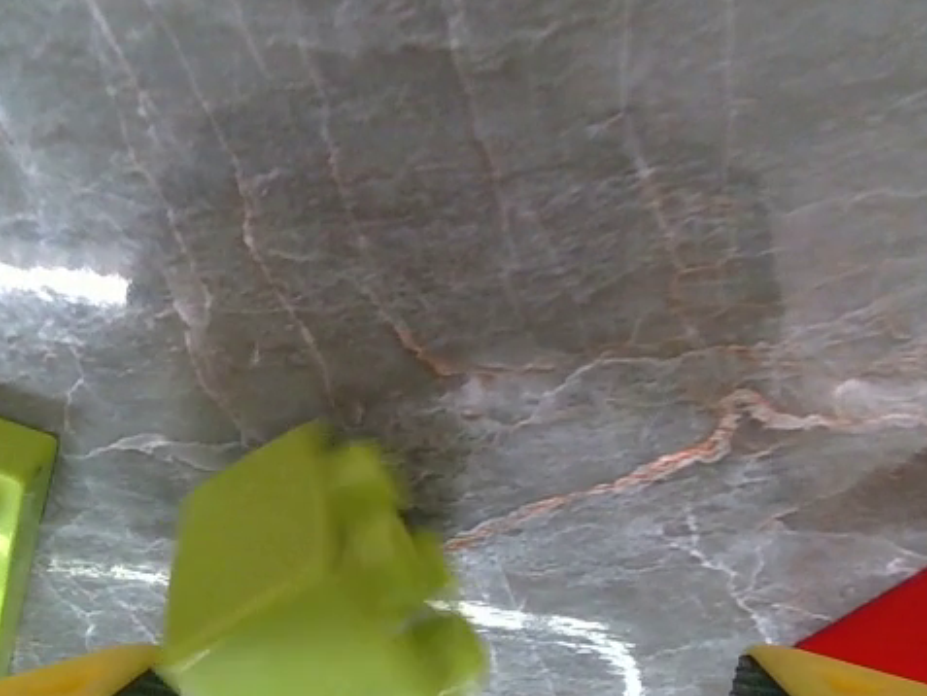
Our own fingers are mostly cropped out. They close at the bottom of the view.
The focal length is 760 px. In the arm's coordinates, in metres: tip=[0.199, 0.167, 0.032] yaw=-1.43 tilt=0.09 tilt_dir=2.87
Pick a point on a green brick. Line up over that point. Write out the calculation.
Green brick: pixel (308, 638)
Going straight down, the gripper lands at: (454, 679)
Error right in the image ≈ -0.014 m
Error up in the image ≈ 0.017 m
Image right, in the arm's axes = (cos(yaw), sin(yaw)) = (cos(-1.43), sin(-1.43)) = (0.140, -0.990)
Image up, in the arm's axes = (-sin(yaw), cos(yaw)) = (0.990, 0.140)
Move = error right × image right + error up × image up = -0.014 × (0.140, -0.990) + 0.017 × (0.990, 0.140) = (0.015, 0.016) m
Target = tip + move = (0.199, 0.167) + (0.015, 0.016) = (0.214, 0.183) m
Length of the move = √(0.015² + 0.016²) = 0.022 m
Lined up already (within 0.02 m)? 0.022 ≥ 0.02, so no
